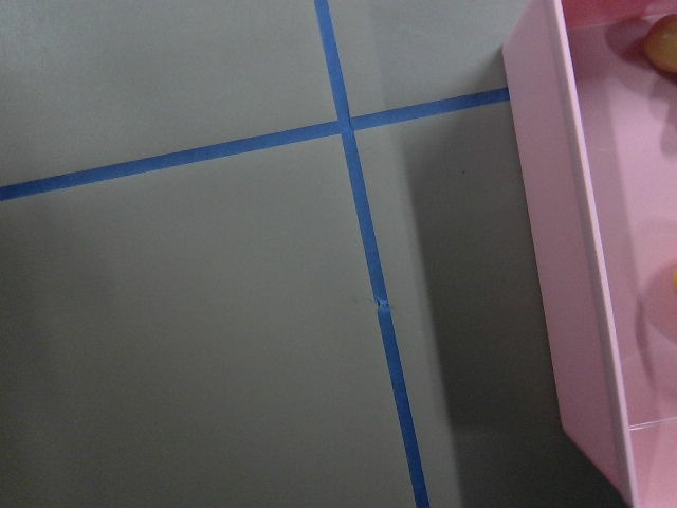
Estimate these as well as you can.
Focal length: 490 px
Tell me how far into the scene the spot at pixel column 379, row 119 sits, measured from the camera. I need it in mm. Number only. 362
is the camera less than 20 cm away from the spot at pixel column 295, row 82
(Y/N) N
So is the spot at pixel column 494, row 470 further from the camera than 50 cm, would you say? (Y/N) N
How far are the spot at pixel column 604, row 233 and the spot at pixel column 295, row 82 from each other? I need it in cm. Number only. 25.3
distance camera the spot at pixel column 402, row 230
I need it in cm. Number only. 36.5
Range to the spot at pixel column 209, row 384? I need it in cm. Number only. 36.6
